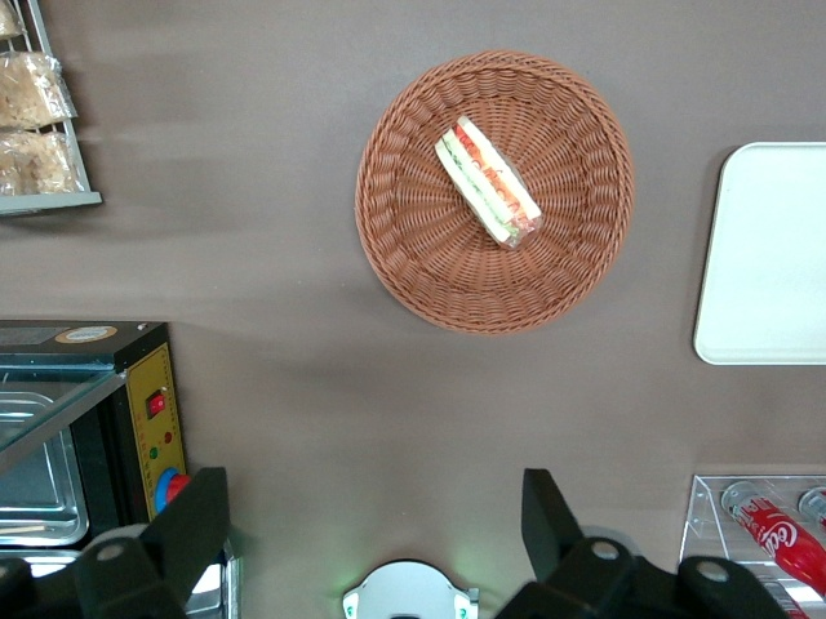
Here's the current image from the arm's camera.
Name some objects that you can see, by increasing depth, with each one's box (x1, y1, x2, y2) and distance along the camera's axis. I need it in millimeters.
- packaged bread: [435, 116, 542, 249], 477 mm
- black yellow toaster oven: [0, 321, 186, 549], 518 mm
- packaged bread: [0, 52, 75, 129], 520 mm
- gray metal rack: [0, 0, 102, 217], 528 mm
- packaged bread: [0, 132, 85, 195], 540 mm
- metal baking tray: [0, 392, 88, 547], 551 mm
- round wicker basket: [356, 52, 634, 334], 585 mm
- red cola bottle: [721, 481, 826, 597], 587 mm
- white rectangular tray: [694, 143, 826, 365], 612 mm
- metal baking tray: [0, 542, 241, 619], 687 mm

